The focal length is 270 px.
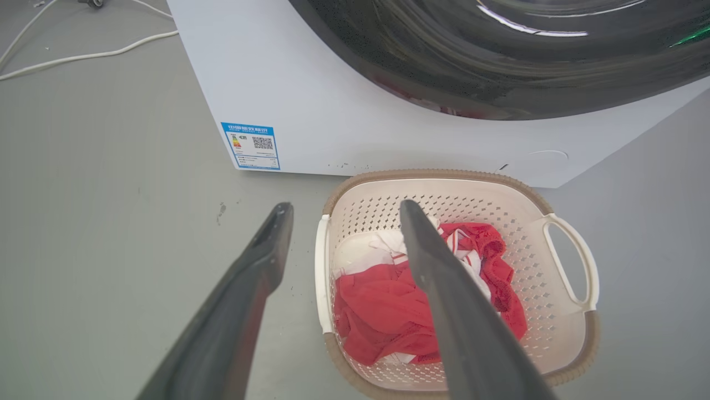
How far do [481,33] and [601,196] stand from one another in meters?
0.567

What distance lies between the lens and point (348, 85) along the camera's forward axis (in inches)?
12.26

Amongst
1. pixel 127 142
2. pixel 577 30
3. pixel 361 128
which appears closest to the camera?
pixel 577 30

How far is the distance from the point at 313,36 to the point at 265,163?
248mm

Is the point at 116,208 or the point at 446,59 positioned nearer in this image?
the point at 446,59

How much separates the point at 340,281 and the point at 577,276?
1.401 feet

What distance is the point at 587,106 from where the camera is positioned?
0.279m

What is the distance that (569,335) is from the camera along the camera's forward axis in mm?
301

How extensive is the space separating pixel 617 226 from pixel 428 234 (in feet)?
2.290

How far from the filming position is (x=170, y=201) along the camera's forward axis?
1.541ft

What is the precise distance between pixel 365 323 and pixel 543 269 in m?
0.251

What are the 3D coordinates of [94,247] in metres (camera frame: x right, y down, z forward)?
(-0.413, 0.091, 0.419)

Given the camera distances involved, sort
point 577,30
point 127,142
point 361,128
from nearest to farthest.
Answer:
point 577,30, point 361,128, point 127,142

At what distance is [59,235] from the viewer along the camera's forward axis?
0.422 meters

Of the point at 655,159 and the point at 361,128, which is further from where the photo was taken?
the point at 655,159

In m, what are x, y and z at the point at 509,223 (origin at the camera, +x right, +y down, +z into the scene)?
(0.233, 0.048, 0.403)

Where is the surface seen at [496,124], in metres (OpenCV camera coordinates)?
(0.195, -0.091, 0.369)

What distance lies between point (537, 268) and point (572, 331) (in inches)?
3.40

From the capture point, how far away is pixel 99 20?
0.702 meters

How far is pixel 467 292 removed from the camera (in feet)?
0.214

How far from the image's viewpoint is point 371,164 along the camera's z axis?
17.99 inches

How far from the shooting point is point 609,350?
42.2cm

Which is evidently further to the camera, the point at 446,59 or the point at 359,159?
the point at 359,159
